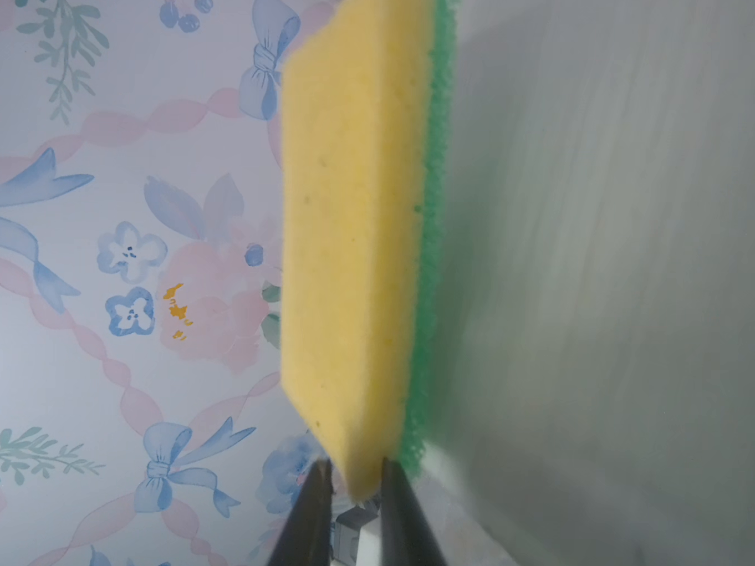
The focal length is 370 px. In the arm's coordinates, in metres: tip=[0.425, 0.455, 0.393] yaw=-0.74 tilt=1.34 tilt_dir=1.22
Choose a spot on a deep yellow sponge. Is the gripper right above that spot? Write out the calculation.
Deep yellow sponge: pixel (358, 72)
Where the gripper would land: (350, 482)
Error right in the picture ~ 0.054 m
Error up in the picture ~ 0.070 m
Picture right, in the arm's axes = (cos(yaw), sin(yaw)) = (cos(-0.74), sin(-0.74)) = (0.738, -0.674)
Picture up, in the arm's axes = (-sin(yaw), cos(yaw)) = (0.674, 0.738)
Move = error right * picture right + error up * picture up = 0.054 * (0.738, -0.674) + 0.070 * (0.674, 0.738) = (0.087, 0.015) m
New position = tip + move = (0.425, 0.455) + (0.087, 0.015) = (0.512, 0.470) m
Distance to move = sqrt(0.087**2 + 0.015**2) = 0.088 m
Lined up (within 0.02 m)? 0.088 >= 0.02, so no
